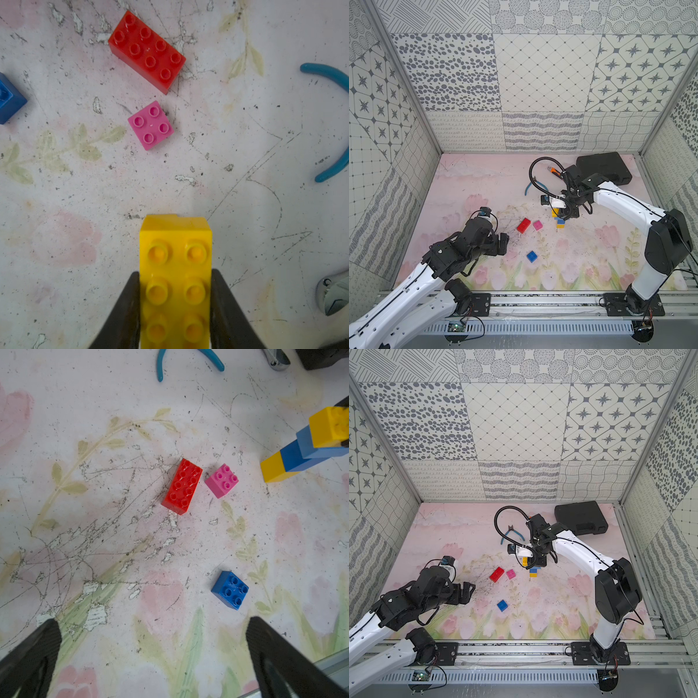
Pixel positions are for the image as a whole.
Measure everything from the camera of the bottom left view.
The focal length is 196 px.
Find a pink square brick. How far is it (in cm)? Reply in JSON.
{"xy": [222, 480], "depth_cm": 26.9}
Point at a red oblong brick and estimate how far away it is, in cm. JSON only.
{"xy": [181, 486], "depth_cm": 24.9}
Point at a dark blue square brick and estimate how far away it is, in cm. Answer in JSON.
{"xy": [230, 590], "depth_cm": 23.6}
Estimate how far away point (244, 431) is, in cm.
31.9
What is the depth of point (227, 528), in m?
0.278
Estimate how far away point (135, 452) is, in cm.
26.8
